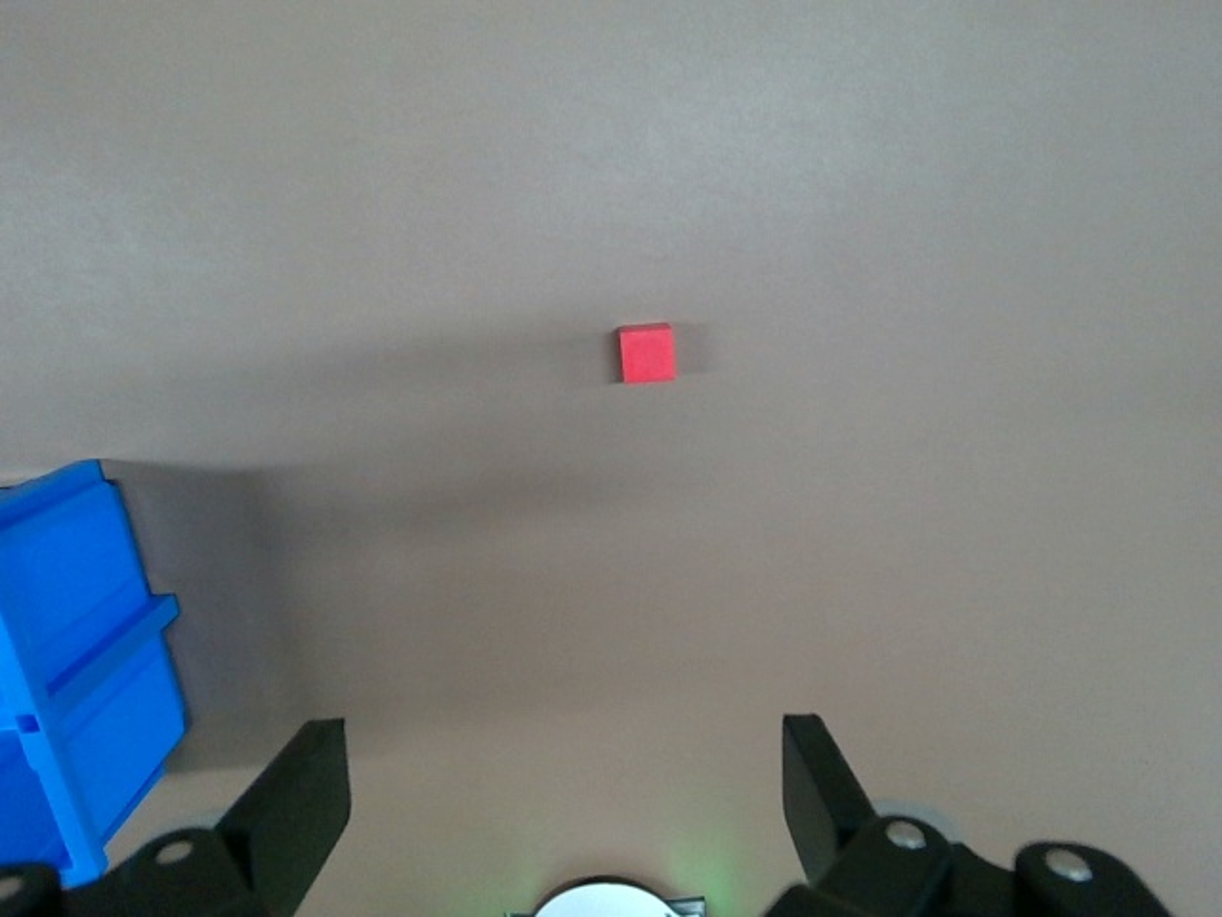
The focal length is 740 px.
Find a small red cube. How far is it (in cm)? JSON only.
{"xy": [646, 344], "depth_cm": 49.8}
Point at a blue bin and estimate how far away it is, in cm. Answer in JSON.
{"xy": [90, 698], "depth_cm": 49.1}
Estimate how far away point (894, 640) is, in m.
0.60
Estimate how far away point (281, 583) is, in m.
0.58
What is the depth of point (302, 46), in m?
0.47
